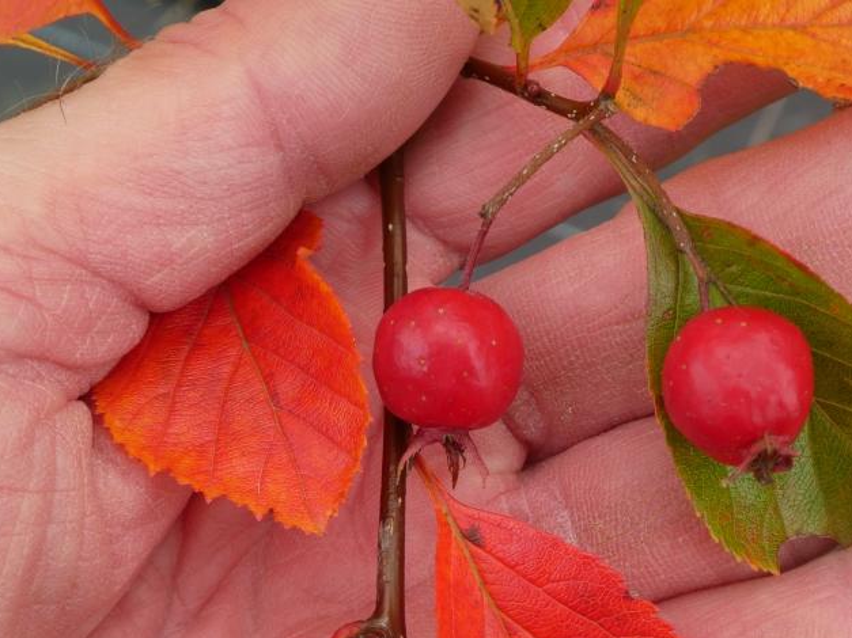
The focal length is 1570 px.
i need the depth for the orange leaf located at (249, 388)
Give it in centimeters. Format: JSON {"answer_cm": 21.5}
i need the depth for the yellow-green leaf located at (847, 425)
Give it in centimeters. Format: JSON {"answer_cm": 20.9}
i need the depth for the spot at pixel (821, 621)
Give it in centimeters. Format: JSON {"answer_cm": 24.1}
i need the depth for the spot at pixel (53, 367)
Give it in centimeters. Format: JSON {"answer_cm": 22.1}
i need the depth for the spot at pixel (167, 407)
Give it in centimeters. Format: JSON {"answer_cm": 21.7}
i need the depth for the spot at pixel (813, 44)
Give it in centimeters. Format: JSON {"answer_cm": 21.2}
